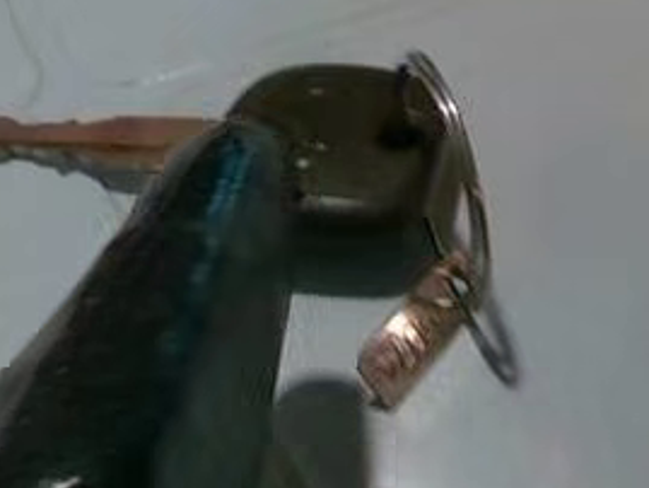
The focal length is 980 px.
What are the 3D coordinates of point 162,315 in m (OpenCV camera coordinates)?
(-0.011, 0.005, 0.070)

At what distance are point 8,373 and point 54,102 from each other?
96 millimetres

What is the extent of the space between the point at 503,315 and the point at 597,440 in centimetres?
2.1

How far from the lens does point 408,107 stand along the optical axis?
0.445 ft

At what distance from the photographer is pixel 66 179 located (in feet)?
0.493

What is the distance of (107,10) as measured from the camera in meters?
0.172

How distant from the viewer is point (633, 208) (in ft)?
0.440

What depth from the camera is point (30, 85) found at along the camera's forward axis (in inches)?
6.38

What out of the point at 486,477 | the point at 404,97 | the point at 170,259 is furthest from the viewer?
the point at 404,97

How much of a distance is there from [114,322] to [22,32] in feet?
0.374

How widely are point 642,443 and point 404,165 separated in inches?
1.81

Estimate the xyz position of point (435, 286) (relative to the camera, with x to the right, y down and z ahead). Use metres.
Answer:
(0.015, 0.005, 0.129)

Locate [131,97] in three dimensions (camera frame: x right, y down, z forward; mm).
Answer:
(-30, -23, 158)

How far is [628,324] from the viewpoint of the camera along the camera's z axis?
123 millimetres

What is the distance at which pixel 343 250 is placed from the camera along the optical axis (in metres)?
0.130

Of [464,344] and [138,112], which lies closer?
[464,344]

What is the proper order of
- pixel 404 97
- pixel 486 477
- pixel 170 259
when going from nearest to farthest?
pixel 170 259 → pixel 486 477 → pixel 404 97

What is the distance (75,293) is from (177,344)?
0.44 inches

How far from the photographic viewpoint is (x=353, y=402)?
0.123 metres

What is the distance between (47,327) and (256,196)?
0.022m

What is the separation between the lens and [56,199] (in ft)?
0.485

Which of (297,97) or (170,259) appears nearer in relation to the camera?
(170,259)

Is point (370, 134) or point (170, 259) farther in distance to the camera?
point (370, 134)
